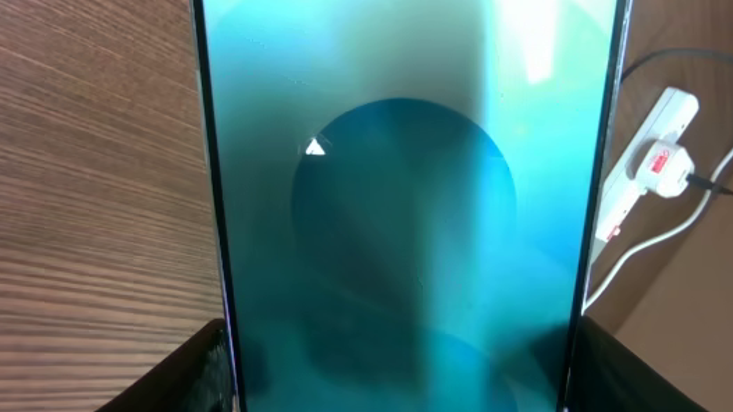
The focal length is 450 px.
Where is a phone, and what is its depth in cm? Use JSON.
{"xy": [408, 53], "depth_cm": 7.4}
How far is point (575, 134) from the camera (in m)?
0.077
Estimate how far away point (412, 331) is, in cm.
8.8
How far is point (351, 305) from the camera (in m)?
0.086
